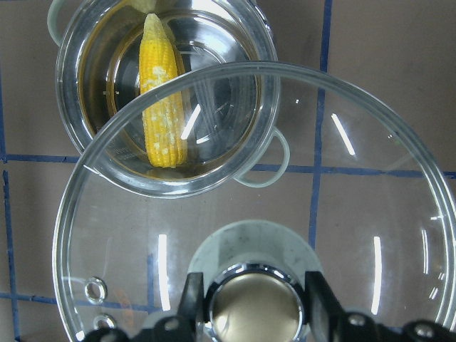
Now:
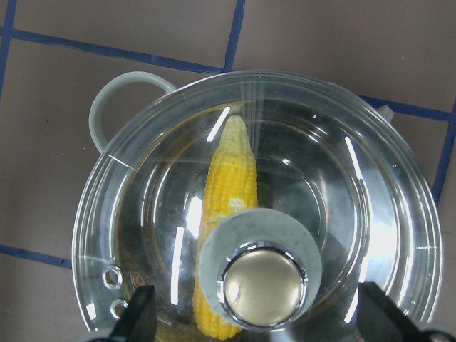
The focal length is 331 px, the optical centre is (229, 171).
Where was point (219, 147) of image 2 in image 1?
[143, 37]
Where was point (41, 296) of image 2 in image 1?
[56, 187]
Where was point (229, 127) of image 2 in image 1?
[147, 21]
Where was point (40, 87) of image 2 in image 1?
[24, 33]
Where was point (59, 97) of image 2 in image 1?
[39, 38]
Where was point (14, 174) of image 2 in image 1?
[19, 101]
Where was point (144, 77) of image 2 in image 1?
out of view
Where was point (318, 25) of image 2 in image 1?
out of view
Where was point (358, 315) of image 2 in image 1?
on the gripper
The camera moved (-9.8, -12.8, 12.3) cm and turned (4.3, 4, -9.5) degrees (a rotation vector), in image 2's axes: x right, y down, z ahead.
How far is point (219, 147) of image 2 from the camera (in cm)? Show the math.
Match in image 1: (143, 37)
Lens distortion: small
With the camera's turn undone = (143, 37) rotated by (-4.3, -4, 9.5) degrees = (142, 49)
Parallax in y = 49 − 147 = -98 px
Pixels from centre = 49 − 171 = -122 px
Depth = (focal length × move down − pixels from centre × move ahead) ÷ parallax = (331 × (-12.8) − (-122) × 12.3) ÷ (-98) = (-4236.8 − (-1500.6)) ÷ (-98) = -2736.2 ÷ (-98) = 27.9 cm
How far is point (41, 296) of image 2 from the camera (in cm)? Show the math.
Match in image 1: (56, 187)
Lens distortion: small
With the camera's turn undone = (56, 187) rotated by (-4.3, -4, 9.5) degrees = (22, 181)
Parallax in y = 181 − 296 = -115 px
Pixels from centre = 181 − 171 = 10 px
Depth = (focal length × move down − pixels from centre × move ahead) ÷ parallax = (331 × (-12.8) − 10 × 12.3) ÷ (-115) = (-4236.8 − 123) ÷ (-115) = -4359.8 ÷ (-115) = 37.9 cm
